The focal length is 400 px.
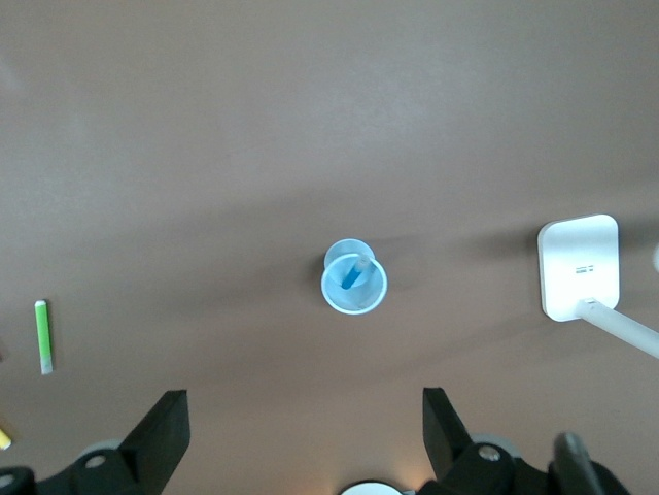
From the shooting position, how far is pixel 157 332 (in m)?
0.670

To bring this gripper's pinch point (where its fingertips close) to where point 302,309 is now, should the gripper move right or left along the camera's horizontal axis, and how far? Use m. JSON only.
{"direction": "left", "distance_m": 0.039}

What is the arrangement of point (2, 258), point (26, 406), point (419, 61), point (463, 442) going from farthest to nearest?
1. point (26, 406)
2. point (2, 258)
3. point (419, 61)
4. point (463, 442)

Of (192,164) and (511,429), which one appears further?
(511,429)

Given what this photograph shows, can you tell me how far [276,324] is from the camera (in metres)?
0.669

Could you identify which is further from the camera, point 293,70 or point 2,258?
point 2,258

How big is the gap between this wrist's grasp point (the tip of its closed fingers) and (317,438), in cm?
62.8

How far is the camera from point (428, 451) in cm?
14.0

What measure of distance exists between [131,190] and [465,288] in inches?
21.90

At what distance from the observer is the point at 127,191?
0.615 m

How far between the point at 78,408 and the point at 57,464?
0.129 m

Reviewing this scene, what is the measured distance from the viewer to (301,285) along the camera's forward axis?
2.142 feet

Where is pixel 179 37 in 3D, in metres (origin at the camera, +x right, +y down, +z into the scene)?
(-0.218, -0.302, 0.564)

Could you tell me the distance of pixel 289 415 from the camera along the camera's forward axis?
710 mm

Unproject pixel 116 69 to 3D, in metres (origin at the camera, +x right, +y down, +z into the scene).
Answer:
(-0.313, -0.261, 0.574)

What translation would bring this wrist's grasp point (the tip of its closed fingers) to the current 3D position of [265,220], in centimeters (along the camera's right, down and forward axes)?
(-9.4, -10.5, 46.4)

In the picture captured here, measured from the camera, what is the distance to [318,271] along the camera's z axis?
0.648 metres

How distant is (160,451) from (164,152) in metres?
0.559

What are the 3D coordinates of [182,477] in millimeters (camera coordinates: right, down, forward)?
(-279, 428, 740)

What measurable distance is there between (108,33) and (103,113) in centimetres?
11.1

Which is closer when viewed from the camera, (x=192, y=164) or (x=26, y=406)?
(x=192, y=164)

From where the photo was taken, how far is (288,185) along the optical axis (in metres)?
0.615

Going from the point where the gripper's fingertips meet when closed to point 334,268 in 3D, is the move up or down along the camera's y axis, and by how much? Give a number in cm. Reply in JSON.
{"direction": "up", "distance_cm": 2.9}

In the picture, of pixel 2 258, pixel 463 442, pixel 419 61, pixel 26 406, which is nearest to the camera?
pixel 463 442

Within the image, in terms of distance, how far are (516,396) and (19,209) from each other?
0.887 m

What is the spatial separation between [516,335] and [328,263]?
352 mm

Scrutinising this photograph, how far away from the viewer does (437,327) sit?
673 mm
